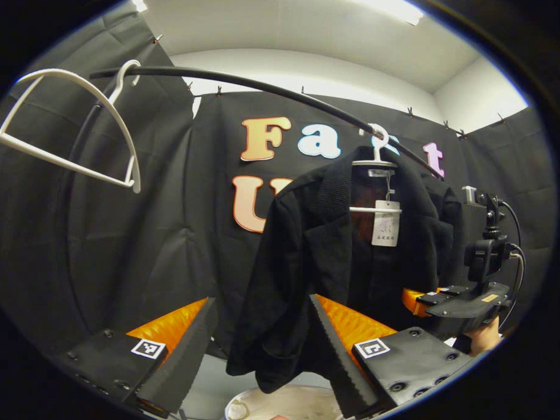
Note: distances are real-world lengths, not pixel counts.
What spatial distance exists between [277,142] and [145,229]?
835 mm

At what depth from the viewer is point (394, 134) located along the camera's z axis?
990 millimetres

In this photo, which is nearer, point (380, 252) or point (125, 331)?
point (380, 252)

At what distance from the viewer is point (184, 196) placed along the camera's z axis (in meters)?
0.989

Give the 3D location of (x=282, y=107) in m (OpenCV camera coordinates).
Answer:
(0.028, -0.729, 1.083)

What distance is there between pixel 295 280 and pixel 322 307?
20.3 cm

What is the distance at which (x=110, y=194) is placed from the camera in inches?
20.01

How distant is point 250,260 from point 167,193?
57.0 cm

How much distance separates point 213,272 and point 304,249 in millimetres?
831

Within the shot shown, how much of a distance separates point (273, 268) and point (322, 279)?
0.091 meters

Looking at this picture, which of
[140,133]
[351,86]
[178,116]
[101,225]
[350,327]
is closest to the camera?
[350,327]

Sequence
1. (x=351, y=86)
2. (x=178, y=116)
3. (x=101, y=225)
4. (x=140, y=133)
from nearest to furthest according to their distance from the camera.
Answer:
1. (x=101, y=225)
2. (x=140, y=133)
3. (x=178, y=116)
4. (x=351, y=86)

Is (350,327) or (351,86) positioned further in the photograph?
(351,86)

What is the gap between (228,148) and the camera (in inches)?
41.19

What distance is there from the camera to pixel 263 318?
1.038ft

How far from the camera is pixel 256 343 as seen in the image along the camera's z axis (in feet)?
1.026

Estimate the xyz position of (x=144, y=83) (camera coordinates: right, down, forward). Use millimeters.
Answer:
(-626, -701, 573)

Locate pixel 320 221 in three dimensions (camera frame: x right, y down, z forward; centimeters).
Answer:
(6.6, 2.2, 31.3)

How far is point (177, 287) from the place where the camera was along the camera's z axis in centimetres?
82.8

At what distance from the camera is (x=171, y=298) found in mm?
778

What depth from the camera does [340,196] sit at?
301 mm

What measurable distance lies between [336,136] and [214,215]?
839 millimetres

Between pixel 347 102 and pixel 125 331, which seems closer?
pixel 125 331
